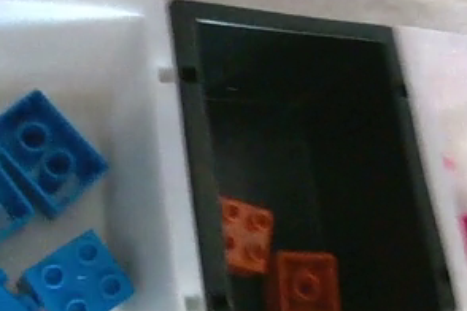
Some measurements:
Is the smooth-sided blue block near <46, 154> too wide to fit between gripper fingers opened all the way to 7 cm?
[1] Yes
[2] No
2

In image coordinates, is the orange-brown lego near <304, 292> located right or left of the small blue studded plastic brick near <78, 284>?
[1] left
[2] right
2

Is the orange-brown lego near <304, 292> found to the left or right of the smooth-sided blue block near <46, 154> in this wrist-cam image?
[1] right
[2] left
1

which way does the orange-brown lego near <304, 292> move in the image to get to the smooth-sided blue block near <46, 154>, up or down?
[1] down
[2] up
2

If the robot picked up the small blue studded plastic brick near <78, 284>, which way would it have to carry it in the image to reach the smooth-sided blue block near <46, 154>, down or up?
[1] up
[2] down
1

